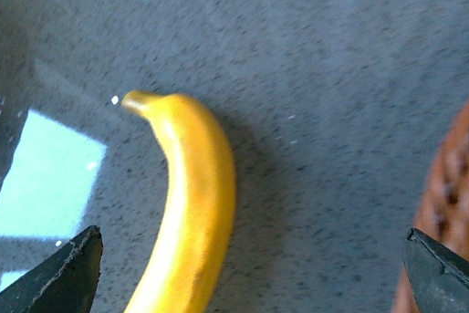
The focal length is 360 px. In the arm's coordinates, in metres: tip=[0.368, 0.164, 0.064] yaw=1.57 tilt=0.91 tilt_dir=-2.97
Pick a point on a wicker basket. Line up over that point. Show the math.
Wicker basket: at (466, 209)
Spot straight below the gripper: (278, 267)
Error right in the picture ≈ 0.076 m
Error up in the picture ≈ 0.016 m
Picture right, in the arm's axes = (cos(yaw), sin(yaw)) = (cos(1.57), sin(1.57)) = (0.001, 1.000)
Picture up, in the arm's axes = (-sin(yaw), cos(yaw)) = (-1.000, 0.001)
Move = error right * picture right + error up * picture up = 0.076 * (0.001, 1.000) + 0.016 * (-1.000, 0.001) = (-0.016, 0.076) m
Goal = tip + move = (0.368, 0.164) + (-0.016, 0.076) = (0.352, 0.240) m
Length of the move = sqrt((-0.016)^2 + 0.076^2) = 0.078 m
Already lined up (within 0.02 m)? 0.078 >= 0.02, so no
